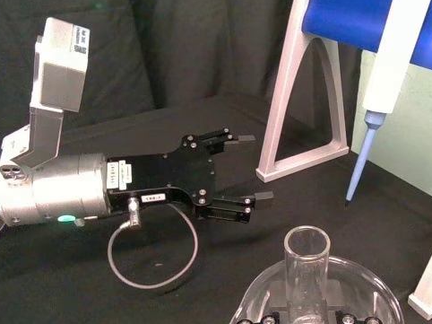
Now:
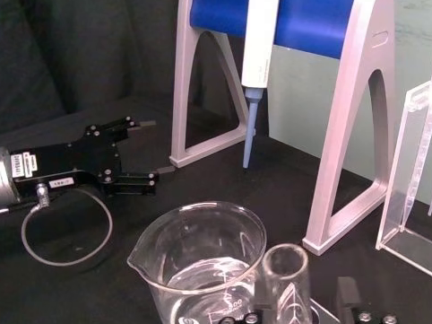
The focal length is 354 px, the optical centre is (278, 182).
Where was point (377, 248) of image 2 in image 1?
out of view
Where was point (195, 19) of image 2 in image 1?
[309, 24]
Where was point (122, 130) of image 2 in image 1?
[219, 143]
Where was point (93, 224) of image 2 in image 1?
[174, 239]
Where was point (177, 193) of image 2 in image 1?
[264, 215]
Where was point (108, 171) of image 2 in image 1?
[202, 192]
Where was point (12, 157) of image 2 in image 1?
[109, 165]
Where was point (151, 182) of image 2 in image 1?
[247, 209]
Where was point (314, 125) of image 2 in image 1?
[404, 143]
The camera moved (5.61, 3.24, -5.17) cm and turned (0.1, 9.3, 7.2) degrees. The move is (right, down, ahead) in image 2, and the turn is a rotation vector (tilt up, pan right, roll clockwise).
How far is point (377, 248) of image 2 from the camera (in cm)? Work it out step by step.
Same point in image 1: out of view, so can't triangulate
Estimated depth: about 41.3 cm
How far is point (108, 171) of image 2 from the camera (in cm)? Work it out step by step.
Same point in image 1: (202, 192)
Lens distortion: small
Corrected for the turn = (202, 192) rotated by (-0.1, -9.3, -7.2) degrees = (141, 207)
Shift in y = 207 - 171 = 36 px
Pixels from centre = 207 - 182 = 25 px
Depth = (focal length * move down - pixels from centre * move ahead) / shift = (354 * 3.24 - 25 * (-5.17)) / 36 = (1146.96 - (-129.25)) / 36 = 1276.21 / 36 = 35.5 cm
